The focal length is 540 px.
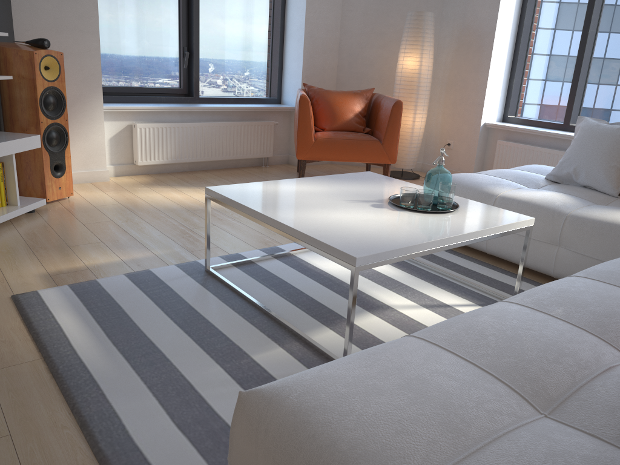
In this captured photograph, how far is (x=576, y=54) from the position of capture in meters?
4.78

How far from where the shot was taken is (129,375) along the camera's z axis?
180 cm

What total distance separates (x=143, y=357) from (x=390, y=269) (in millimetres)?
1441

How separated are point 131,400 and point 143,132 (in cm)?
332

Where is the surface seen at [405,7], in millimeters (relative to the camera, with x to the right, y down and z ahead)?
(946, -2231, 5327)

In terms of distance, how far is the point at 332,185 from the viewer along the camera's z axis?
2801 mm

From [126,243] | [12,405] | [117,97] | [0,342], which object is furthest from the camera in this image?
[117,97]

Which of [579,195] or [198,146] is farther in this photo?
[198,146]

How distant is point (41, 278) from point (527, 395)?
7.29 feet

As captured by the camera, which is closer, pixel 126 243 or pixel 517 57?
pixel 126 243

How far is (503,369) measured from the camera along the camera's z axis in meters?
1.21

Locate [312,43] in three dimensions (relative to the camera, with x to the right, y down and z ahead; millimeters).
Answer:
(21, -1865, 5311)

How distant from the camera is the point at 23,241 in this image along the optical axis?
298cm

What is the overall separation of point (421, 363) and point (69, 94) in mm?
3821

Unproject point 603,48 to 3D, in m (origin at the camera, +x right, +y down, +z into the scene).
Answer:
(2.51, -1.57, 4.60)

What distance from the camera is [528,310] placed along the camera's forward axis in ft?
5.01

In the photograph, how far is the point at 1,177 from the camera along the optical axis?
3.27 meters

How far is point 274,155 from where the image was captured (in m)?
5.58

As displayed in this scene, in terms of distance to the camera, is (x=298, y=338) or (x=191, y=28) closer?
(x=298, y=338)

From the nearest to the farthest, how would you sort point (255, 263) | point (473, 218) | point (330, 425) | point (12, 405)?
point (330, 425)
point (12, 405)
point (473, 218)
point (255, 263)

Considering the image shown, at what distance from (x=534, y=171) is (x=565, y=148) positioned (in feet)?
3.89

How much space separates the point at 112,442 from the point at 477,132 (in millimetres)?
4525

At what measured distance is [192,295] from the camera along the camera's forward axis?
2427 millimetres
